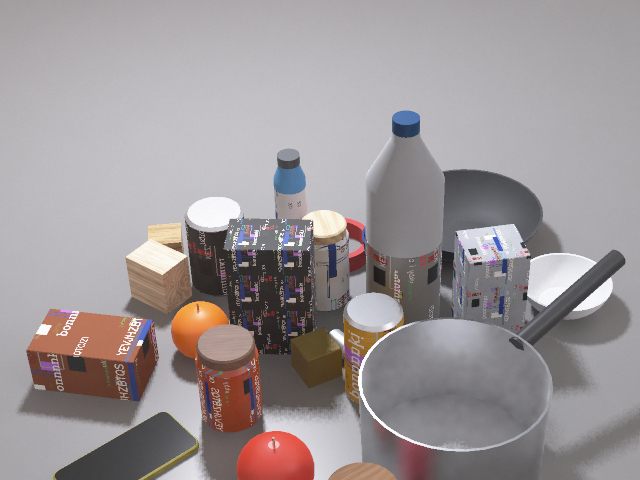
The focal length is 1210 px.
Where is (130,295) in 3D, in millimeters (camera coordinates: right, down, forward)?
(-244, 72, 1556)

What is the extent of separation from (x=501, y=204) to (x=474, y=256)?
0.962 ft

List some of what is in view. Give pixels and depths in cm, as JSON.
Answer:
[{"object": "bottle", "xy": [405, 222], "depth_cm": 132.0}, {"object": "box", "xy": [93, 354], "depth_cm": 137.4}]

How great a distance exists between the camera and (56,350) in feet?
4.533

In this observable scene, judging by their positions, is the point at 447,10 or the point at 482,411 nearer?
the point at 482,411

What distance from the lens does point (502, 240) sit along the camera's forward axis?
140.6 cm

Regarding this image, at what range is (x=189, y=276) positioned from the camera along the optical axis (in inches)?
60.31

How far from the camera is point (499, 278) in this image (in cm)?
139.4

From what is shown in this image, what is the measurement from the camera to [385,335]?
1.306m

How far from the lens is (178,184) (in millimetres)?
1758

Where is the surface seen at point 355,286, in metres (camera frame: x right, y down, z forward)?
(0.046, 0.060, 1.558)

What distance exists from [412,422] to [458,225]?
0.382 m

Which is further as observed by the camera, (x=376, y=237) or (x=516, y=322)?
(x=516, y=322)

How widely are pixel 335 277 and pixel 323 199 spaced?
25.7 cm

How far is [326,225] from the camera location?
1462mm

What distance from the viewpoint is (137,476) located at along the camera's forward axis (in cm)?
129.6

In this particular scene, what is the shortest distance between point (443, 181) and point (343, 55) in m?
0.779
